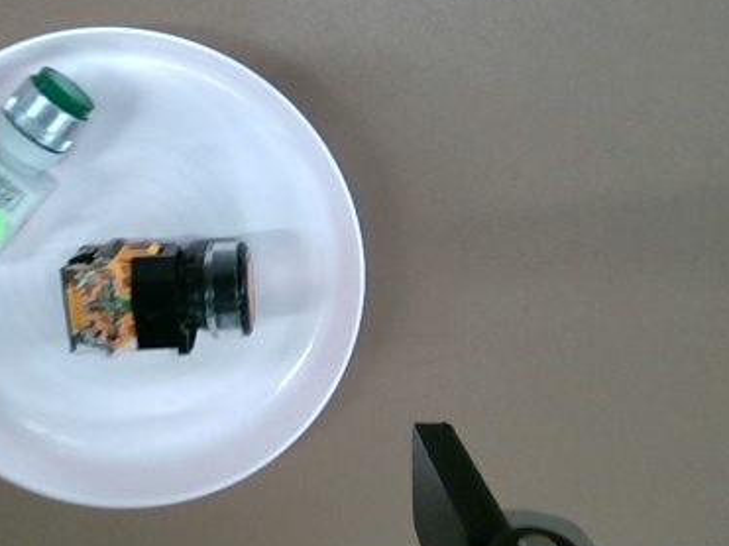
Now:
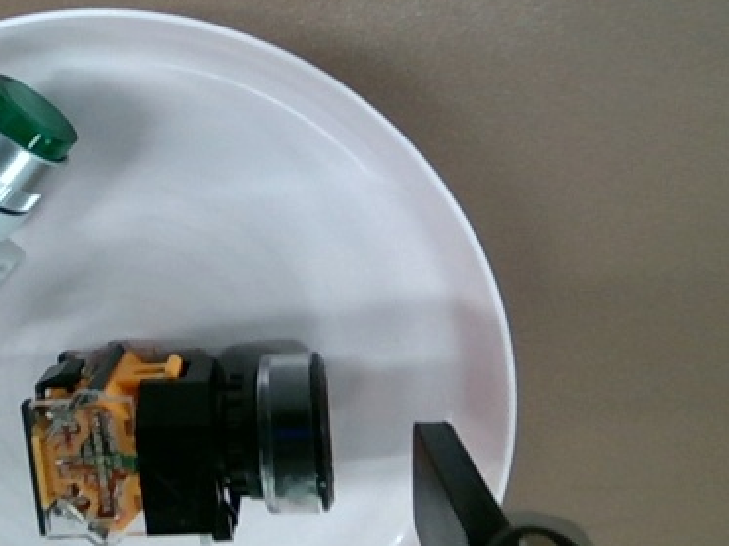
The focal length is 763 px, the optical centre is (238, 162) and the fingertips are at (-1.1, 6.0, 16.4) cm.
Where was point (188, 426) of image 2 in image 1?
[162, 281]
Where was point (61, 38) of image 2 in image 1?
[85, 45]
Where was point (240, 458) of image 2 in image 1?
[194, 302]
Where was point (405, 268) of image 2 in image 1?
[301, 197]
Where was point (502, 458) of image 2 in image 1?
[354, 319]
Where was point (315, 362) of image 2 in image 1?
[240, 247]
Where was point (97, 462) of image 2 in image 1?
[106, 305]
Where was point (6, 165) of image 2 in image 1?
[52, 122]
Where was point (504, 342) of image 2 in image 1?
[359, 249]
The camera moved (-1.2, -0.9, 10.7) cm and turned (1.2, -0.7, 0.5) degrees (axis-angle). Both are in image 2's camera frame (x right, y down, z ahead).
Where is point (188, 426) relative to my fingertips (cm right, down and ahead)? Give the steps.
Match in image 1: (162, 281)
Lens distortion: small
Corrected for the turn = (162, 281) rotated by (-1.2, 0.7, -0.5) degrees = (172, 298)
Parallax in y = 298 − 426 = -128 px
Pixels from centre = 298 − 162 = 136 px
Depth = (focal length × move down − pixels from centre × move ahead) ÷ parallax = (763 × (-0.9) − 136 × 10.7) ÷ (-128) = (-686.7 − 1455.2) ÷ (-128) = -2141.9 ÷ (-128) = 16.7 cm
Right of the camera = (x − centre x) × depth ÷ focal length = (188 − 238) × 16.7 ÷ 763 = -1.1 cm
Down from the camera = (y − centre y) × depth ÷ focal length = (426 − 162) × 16.7 ÷ 763 = 5.8 cm
From the fingertips = (right, down, depth) − fingertips = (-1.1, 5.8, 16.7) − (-1.1, 6.0, 16.4) = (0.0, -0.2, 0.3) cm
If I closed now, would that point be between the fingertips? yes
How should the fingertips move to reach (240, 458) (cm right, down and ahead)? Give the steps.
Match in image 1: (194, 302)
Lens distortion: small
Corrected for the turn = (194, 302) rotated by (-1.2, 0.7, -0.5) degrees = (204, 319)
Parallax in y = 319 − 458 = -139 px
Pixels from centre = 319 − 162 = 157 px
Depth = (focal length × move down − pixels from centre × move ahead) ÷ parallax = (763 × (-0.9) − 157 × 10.7) ÷ (-139) = (-686.7 − 1679.9) ÷ (-139) = -2366.6 ÷ (-139) = 17.0 cm
Right of the camera = (x − centre x) × depth ÷ focal length = (240 − 238) × 17.0 ÷ 763 = 0.0 cm
Down from the camera = (y − centre y) × depth ÷ focal length = (458 − 162) × 17.0 ÷ 763 = 6.6 cm
From the fingertips = (right, down, depth) − fingertips = (0.0, 6.6, 17.0) − (-1.1, 6.0, 16.4) = (1.1, 0.6, 0.6) cm
If I closed now, would that point be between the fingertips? maybe
